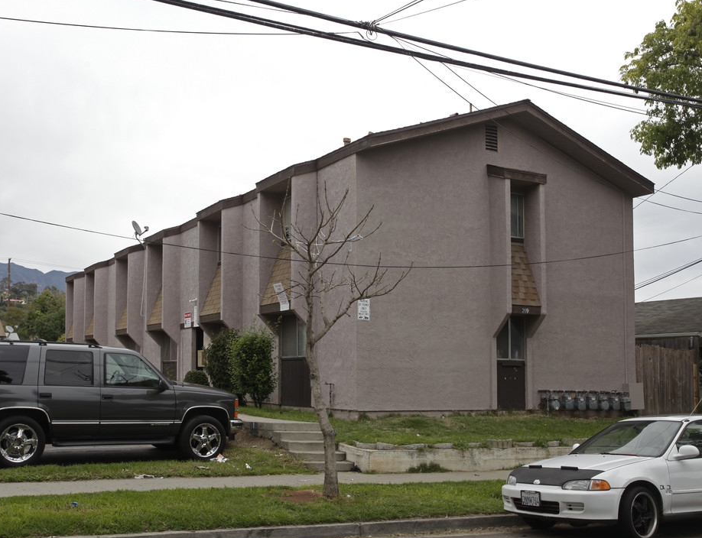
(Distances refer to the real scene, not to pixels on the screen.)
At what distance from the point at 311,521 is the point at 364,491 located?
1883mm

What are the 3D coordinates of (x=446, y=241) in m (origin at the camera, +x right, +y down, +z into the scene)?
(2.37, -0.70, 19.55)

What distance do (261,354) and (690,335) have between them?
1454cm

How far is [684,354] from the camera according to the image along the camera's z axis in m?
24.2

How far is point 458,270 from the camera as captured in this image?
1959 cm

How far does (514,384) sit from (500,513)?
10.5 m

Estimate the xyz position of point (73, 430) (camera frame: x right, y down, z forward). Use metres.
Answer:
(-4.25, 2.47, 12.00)

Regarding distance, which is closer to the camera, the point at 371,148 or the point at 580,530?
the point at 580,530

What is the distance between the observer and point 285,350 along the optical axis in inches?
864

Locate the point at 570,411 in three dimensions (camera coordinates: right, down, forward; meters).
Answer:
(5.85, 3.81, 20.94)

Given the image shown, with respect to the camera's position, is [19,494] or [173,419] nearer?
[19,494]

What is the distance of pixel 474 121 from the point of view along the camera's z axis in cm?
1993

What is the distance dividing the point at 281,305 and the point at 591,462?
12.4 metres

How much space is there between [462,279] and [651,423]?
32.1 ft

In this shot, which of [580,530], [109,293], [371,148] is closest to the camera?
[580,530]

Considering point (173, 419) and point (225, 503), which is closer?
point (225, 503)

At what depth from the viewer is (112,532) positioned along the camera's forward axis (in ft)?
26.5

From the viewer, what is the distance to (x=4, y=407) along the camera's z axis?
11475mm

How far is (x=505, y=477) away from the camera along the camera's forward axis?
13.3m

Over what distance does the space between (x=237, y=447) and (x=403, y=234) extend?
716cm

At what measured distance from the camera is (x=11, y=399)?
11569 mm

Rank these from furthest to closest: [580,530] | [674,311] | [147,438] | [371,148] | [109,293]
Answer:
[109,293] > [674,311] > [371,148] > [147,438] > [580,530]

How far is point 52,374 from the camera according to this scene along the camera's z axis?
12101mm
